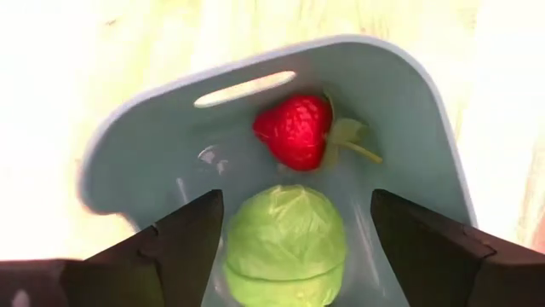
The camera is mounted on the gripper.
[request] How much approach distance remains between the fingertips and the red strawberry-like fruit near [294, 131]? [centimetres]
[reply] 0.9 centimetres
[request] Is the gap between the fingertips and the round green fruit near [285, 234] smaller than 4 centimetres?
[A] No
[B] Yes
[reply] B
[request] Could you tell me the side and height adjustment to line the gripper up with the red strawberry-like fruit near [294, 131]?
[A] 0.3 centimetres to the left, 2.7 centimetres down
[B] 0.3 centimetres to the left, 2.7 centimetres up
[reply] B
